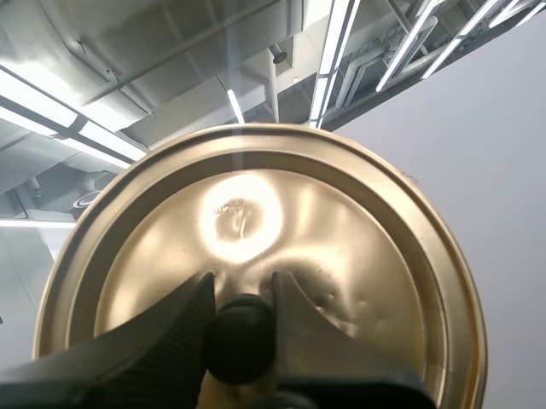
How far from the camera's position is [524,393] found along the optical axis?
15.97 inches

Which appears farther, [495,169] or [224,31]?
[224,31]

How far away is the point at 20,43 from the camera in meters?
1.704

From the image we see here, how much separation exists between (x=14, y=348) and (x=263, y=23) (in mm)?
2147

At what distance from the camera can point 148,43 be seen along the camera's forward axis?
1.975 metres

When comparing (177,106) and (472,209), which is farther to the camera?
(177,106)

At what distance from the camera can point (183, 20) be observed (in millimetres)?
1921

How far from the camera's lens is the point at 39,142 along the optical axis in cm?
225.3

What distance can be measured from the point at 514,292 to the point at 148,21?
2.092 meters

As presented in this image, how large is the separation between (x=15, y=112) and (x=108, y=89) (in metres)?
1.292

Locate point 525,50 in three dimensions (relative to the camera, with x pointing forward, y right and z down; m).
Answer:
(0.540, 0.404, -0.252)

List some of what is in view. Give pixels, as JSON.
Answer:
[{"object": "golden lid", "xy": [255, 222]}]

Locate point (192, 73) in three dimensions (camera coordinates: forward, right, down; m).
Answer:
(2.338, -0.613, -0.921)

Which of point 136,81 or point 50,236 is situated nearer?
point 136,81

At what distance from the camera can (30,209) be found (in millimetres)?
2955

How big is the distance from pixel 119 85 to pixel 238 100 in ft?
3.825

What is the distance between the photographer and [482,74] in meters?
0.543

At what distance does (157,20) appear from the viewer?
1858 mm
